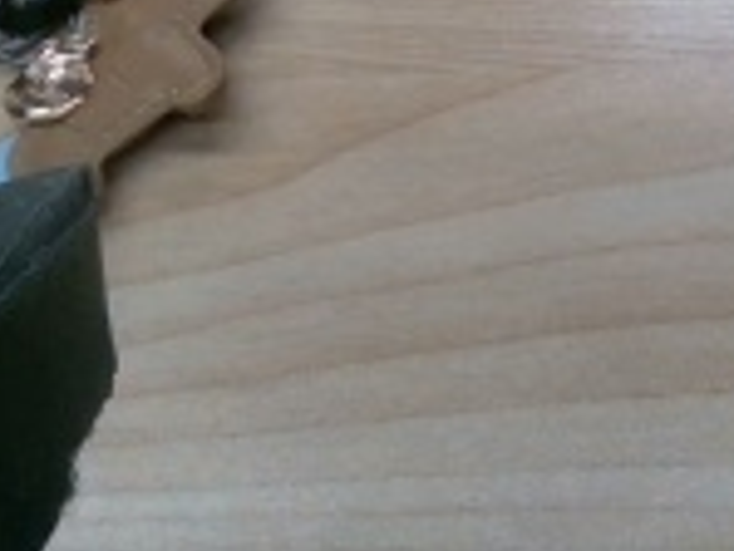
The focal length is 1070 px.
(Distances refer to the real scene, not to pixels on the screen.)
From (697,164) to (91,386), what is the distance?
0.280 feet

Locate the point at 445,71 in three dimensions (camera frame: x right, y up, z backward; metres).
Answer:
(0.012, 0.031, -0.162)

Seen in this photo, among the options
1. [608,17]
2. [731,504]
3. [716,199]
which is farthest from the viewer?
[608,17]

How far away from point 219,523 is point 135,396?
22 millimetres

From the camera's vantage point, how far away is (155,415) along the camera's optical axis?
5.51 inches

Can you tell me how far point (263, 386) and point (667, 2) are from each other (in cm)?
8.4

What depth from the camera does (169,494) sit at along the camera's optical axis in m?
0.13

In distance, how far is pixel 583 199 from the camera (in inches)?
5.61

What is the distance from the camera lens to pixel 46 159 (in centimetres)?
16.6

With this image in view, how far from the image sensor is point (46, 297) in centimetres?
8.6

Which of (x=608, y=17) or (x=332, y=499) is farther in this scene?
(x=608, y=17)

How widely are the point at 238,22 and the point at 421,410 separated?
81mm

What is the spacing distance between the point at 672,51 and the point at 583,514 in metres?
0.07

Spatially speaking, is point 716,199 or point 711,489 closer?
point 711,489

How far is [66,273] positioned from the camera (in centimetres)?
9.0

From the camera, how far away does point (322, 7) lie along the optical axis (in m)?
0.18

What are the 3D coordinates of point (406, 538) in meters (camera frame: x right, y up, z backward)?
(0.005, -0.029, -0.123)

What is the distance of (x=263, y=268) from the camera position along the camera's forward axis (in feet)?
0.49

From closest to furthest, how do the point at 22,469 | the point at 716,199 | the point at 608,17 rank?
the point at 22,469
the point at 716,199
the point at 608,17

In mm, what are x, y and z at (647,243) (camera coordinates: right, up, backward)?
(36, 4, -136)

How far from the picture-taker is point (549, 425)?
0.13m

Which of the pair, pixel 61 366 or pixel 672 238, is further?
pixel 672 238
